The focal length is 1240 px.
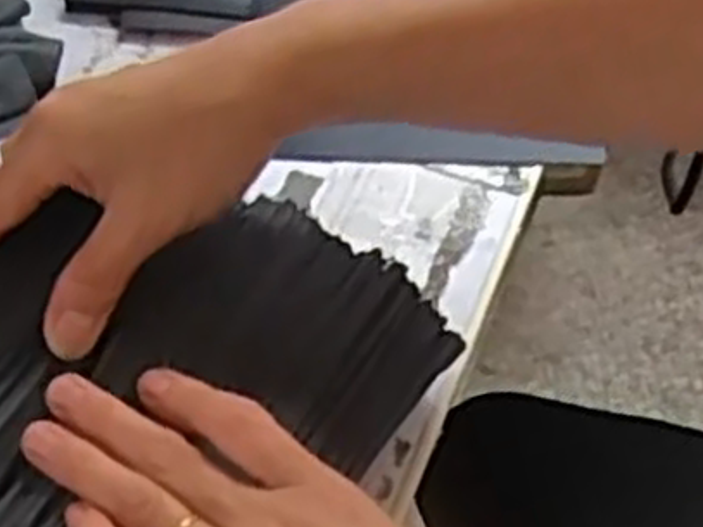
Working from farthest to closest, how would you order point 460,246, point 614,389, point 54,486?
point 614,389 → point 460,246 → point 54,486

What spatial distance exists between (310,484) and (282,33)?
153 mm

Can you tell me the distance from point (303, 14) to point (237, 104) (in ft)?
0.145

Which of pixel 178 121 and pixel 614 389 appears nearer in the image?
pixel 178 121

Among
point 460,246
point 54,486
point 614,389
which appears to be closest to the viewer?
point 54,486

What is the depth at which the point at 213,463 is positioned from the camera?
398 mm

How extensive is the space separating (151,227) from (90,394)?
6.2cm

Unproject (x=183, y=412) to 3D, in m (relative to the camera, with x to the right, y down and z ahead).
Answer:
(-0.056, 0.050, 0.414)

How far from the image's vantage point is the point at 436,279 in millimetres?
542

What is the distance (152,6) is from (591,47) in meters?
0.271

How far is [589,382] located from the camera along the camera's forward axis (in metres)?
1.449

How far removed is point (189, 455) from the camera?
0.399 metres

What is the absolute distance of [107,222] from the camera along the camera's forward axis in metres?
0.431

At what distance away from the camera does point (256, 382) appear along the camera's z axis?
1.419ft

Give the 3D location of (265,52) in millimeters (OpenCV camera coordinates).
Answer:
(-30, -71, 424)

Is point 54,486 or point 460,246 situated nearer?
point 54,486

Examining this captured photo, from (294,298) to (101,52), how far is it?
0.668 feet

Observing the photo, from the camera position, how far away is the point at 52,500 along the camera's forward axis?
0.404 meters

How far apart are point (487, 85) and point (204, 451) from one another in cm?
15.4

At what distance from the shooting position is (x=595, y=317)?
4.930 feet

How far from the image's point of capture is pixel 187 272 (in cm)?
46.3

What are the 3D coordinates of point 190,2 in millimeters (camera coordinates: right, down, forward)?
(-80, -130, 622)
